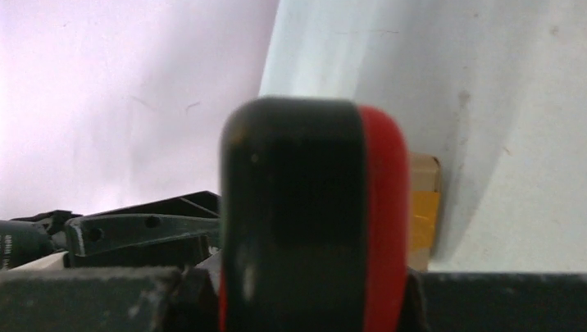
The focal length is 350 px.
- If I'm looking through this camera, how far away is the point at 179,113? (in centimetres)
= 74.9
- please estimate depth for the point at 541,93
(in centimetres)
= 21.1
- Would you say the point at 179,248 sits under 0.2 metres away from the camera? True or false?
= False
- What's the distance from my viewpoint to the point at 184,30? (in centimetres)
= 69.1
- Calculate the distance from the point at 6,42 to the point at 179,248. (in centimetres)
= 59.1
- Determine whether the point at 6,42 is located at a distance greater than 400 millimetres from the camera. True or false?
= True
